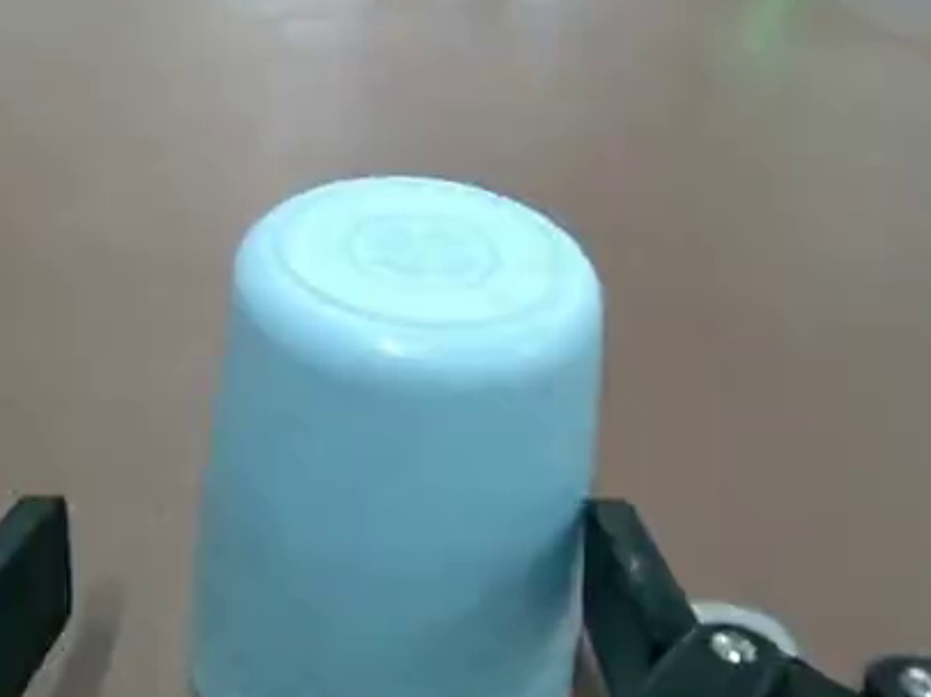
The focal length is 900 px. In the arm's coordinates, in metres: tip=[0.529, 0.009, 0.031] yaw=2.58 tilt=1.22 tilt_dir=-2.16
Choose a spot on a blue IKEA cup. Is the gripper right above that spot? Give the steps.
Blue IKEA cup: pixel (410, 442)
Going straight down, the gripper lands at: (331, 511)
Error right in the picture ~ 0.011 m
Error up in the picture ~ -0.027 m (measured parallel to the ground, though from here the point appears above the landing spot)
Picture right, in the arm's axes = (cos(yaw), sin(yaw)) = (cos(2.58), sin(2.58)) = (-0.846, 0.533)
Picture up, in the arm's axes = (-sin(yaw), cos(yaw)) = (-0.533, -0.846)
Move = error right * picture right + error up * picture up = 0.011 * (-0.846, 0.533) + (-0.027) * (-0.533, -0.846) = (0.005, 0.029) m
Target = tip + move = (0.529, 0.009) + (0.005, 0.029) = (0.534, 0.038) m
Length of the move = sqrt(0.005**2 + 0.029**2) = 0.029 m
Lined up (within 0.02 m)? 0.029 >= 0.02, so no
